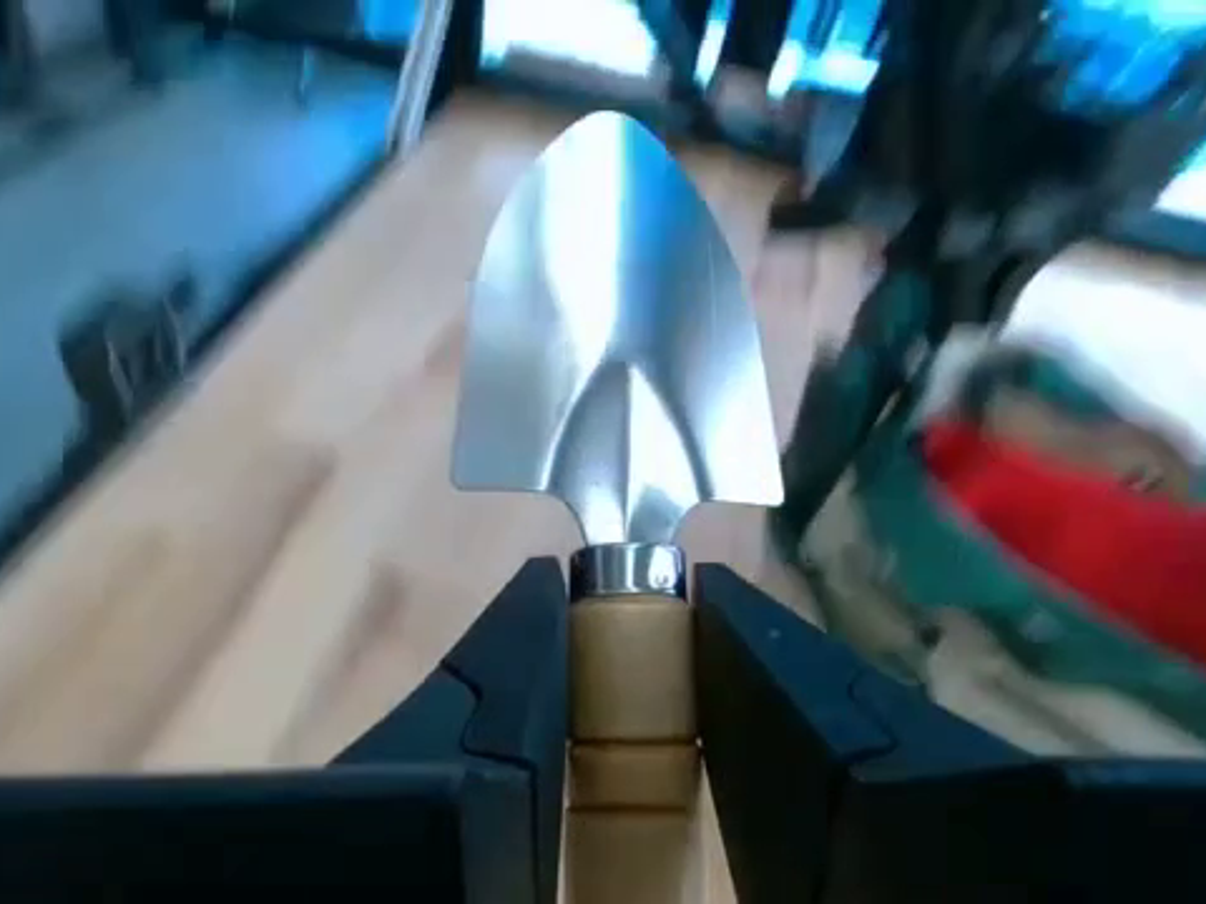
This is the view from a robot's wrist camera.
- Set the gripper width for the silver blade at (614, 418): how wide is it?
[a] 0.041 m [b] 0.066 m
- [a]
